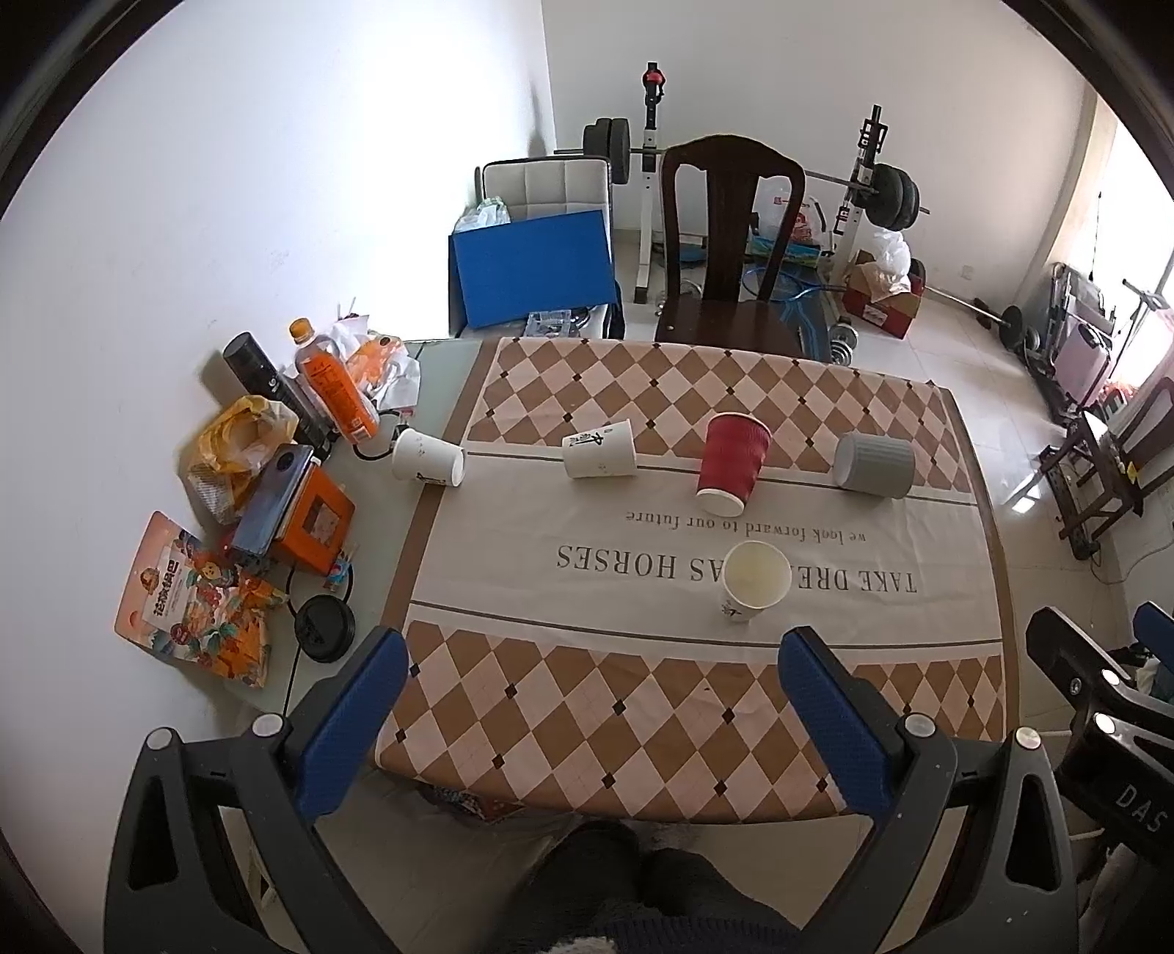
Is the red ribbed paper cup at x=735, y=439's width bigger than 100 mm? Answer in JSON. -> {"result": false}
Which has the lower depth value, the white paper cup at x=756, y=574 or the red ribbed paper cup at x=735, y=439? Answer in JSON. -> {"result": "white paper cup"}
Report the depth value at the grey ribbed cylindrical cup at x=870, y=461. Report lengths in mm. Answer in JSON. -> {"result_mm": 514}
